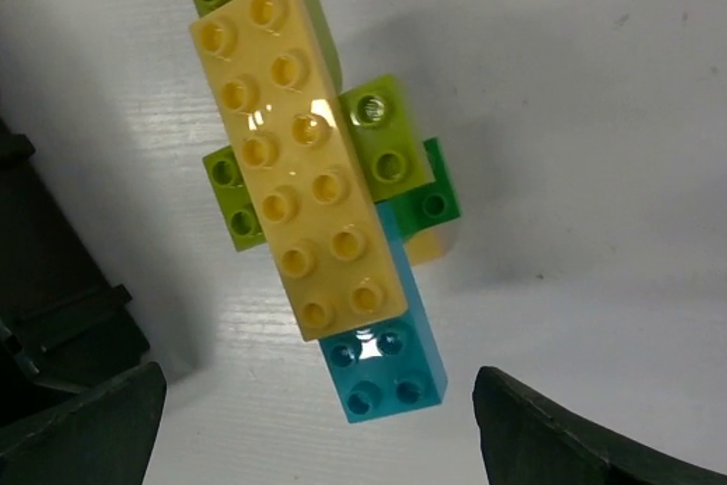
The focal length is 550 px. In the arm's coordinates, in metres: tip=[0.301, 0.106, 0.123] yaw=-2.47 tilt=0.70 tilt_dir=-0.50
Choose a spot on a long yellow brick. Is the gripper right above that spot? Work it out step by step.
Long yellow brick: at (293, 178)
Going straight down, the gripper lands at: (342, 351)
Gap right in the image ~ -0.012 m
Gap up in the image ~ 0.053 m
Image right, in the arm's axes = (cos(yaw), sin(yaw)) = (cos(-2.47), sin(-2.47)) = (-0.783, -0.622)
Image up, in the arm's axes = (-sin(yaw), cos(yaw)) = (0.622, -0.783)
Move = gap right * image right + gap up * image up = -0.012 * (-0.783, -0.622) + 0.053 * (0.622, -0.783) = (0.042, -0.034) m
Goal = tip + move = (0.301, 0.106) + (0.042, -0.034) = (0.343, 0.072) m
Distance to move = sqrt(0.042**2 + (-0.034)**2) = 0.054 m
Lined up (within 0.02 m)? 0.054 >= 0.02, so no
